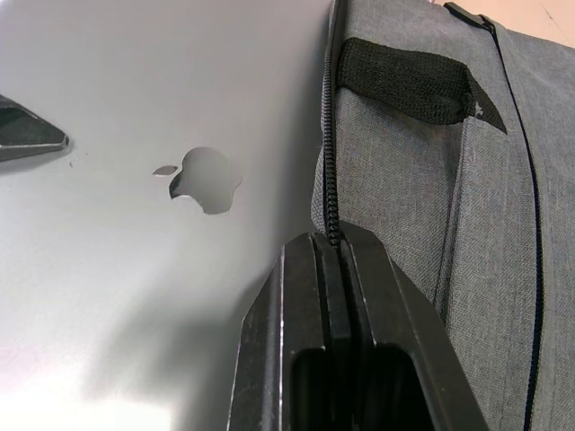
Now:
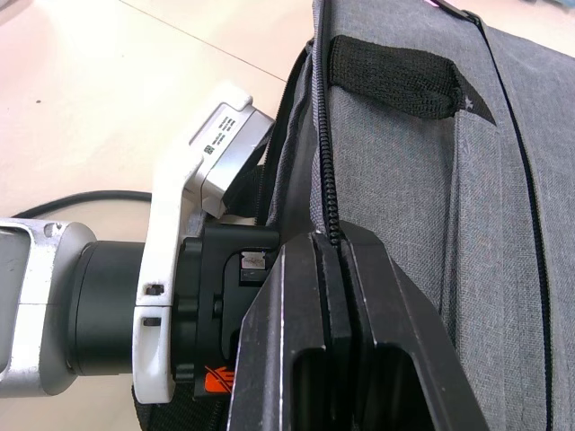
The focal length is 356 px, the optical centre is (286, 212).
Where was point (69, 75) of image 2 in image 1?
out of view
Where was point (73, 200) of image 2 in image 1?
out of view
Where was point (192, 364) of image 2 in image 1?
moved
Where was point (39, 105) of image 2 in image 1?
out of view
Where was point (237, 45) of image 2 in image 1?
out of view
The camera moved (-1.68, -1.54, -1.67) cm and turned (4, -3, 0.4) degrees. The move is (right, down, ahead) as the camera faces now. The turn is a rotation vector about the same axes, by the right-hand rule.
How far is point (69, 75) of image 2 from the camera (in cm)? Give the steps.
Same point in image 1: out of view, so can't triangulate
Estimated depth ≈ 26.7 cm
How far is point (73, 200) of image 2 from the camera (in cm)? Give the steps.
Same point in image 1: out of view, so can't triangulate
Estimated depth ≈ 22.0 cm
